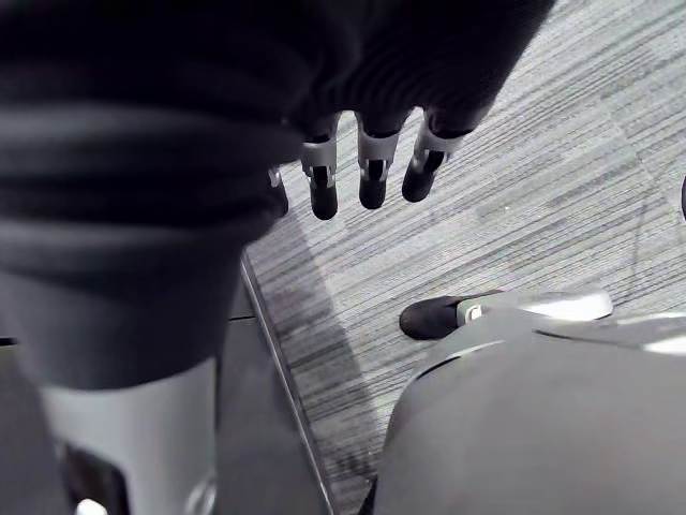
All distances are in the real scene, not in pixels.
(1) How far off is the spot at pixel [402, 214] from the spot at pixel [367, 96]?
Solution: Somewhere around 59.0 centimetres.
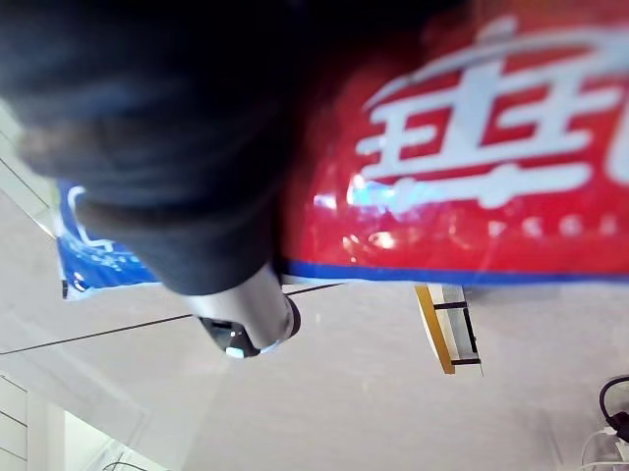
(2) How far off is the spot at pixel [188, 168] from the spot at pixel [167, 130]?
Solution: Somewhere around 0.9 centimetres.
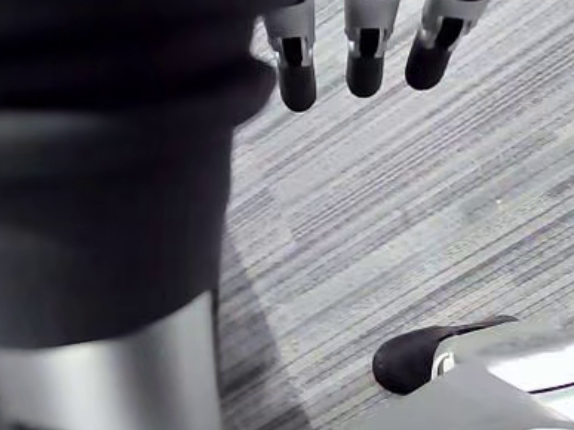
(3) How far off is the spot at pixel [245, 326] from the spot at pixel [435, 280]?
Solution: Somewhere around 29.2 centimetres.
